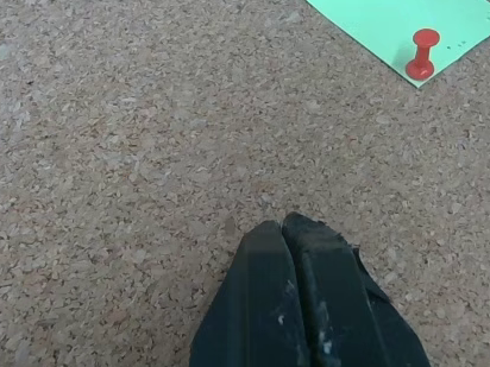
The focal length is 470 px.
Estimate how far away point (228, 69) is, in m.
0.132
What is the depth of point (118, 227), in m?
0.105
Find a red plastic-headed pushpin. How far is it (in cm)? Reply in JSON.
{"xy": [419, 68], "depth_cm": 13.5}
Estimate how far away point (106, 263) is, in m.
0.101
